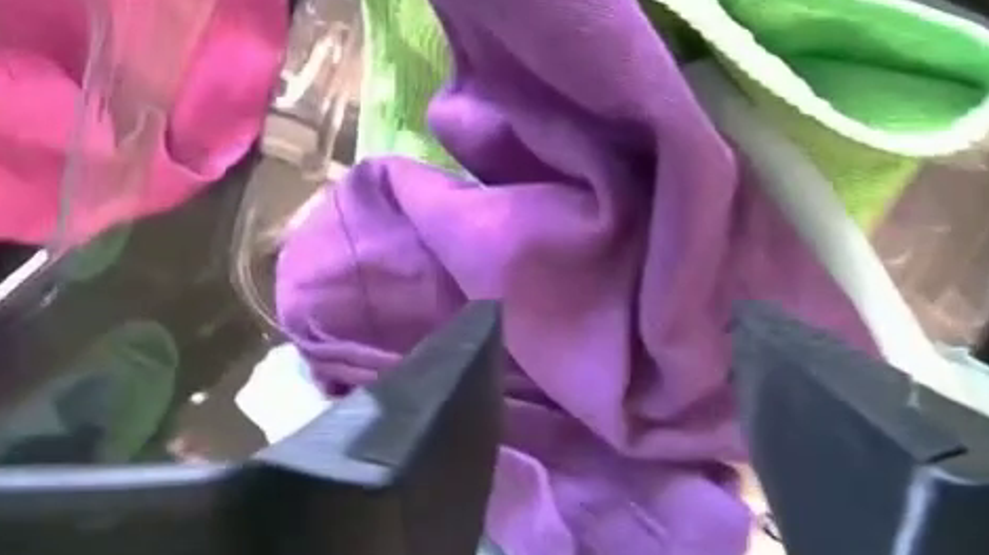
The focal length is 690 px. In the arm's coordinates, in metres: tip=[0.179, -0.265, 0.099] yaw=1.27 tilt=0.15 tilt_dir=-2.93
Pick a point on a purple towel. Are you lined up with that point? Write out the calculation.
Purple towel: at (568, 250)
Spot straight below the gripper: (622, 281)
Gap right in the picture ≈ -0.011 m
Gap up in the picture ≈ 0.007 m
Picture right, in the arm's axes = (cos(yaw), sin(yaw)) = (cos(1.27), sin(1.27)) = (0.296, 0.955)
Picture up, in the arm's axes = (-sin(yaw), cos(yaw)) = (-0.955, 0.296)
Move = gap right × picture right + gap up × picture up = -0.011 × (0.296, 0.955) + 0.007 × (-0.955, 0.296) = (-0.010, -0.008) m
Goal = tip + move = (0.179, -0.265) + (-0.010, -0.008) = (0.169, -0.273) m
Length of the move = √((-0.010)² + (-0.008)²) = 0.013 m
Lined up (within 0.02 m)? 0.013 < 0.02, so yes
